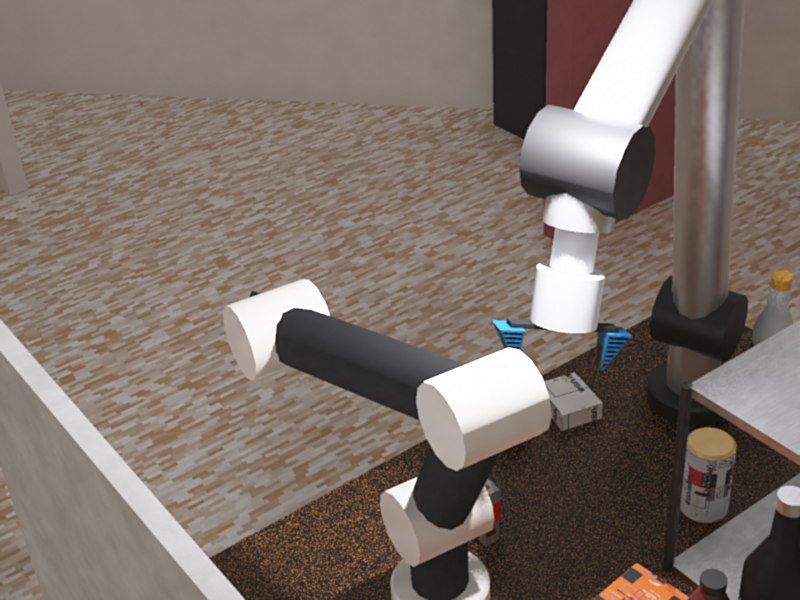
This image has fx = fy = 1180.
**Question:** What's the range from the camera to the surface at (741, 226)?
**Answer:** Its depth is about 3.66 m.

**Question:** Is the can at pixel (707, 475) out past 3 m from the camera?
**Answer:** No

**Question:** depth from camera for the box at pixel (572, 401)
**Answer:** It's 1.80 m away.

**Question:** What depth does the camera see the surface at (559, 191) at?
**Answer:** Approximately 1.26 m.

